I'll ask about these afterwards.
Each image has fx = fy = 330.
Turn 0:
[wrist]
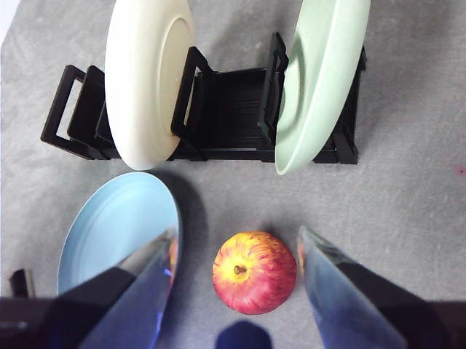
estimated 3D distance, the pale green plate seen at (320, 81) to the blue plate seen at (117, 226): 14 inches
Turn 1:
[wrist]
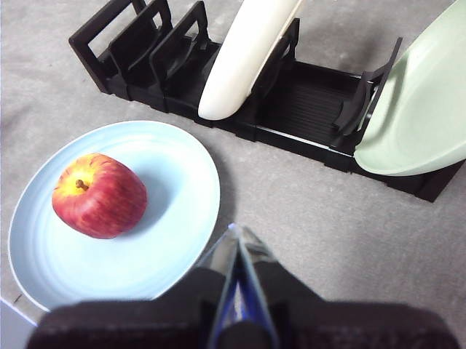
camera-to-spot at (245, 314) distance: 4 inches
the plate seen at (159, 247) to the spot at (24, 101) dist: 12 inches
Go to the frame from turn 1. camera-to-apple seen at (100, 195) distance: 10 inches
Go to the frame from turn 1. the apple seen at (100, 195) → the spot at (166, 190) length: 3 inches
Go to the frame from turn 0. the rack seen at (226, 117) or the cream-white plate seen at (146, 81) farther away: The rack
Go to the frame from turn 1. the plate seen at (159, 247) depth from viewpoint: 12 inches
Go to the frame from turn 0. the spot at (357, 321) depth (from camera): 3 inches
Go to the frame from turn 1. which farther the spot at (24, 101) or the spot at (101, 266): The spot at (24, 101)
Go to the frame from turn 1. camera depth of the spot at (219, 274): 4 inches
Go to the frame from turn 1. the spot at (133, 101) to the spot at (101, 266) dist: 8 inches
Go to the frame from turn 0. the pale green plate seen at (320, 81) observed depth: 7 inches
